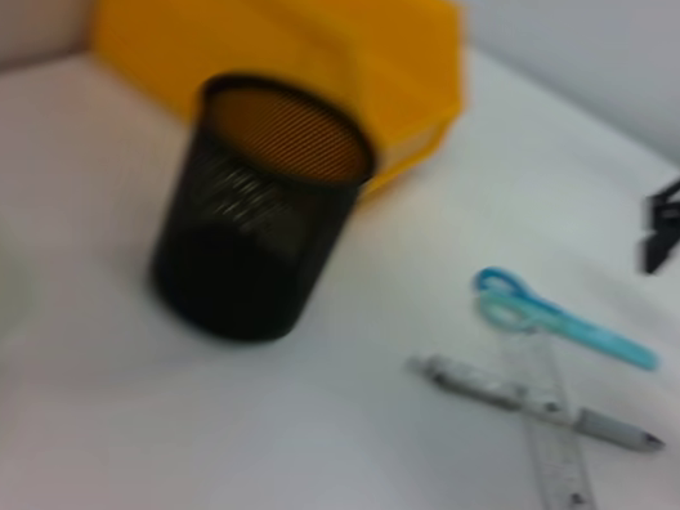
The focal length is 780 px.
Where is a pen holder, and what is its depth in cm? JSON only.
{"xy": [262, 209], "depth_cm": 31.9}
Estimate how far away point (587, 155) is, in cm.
72.2
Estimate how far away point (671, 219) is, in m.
0.455
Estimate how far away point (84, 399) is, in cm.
31.2
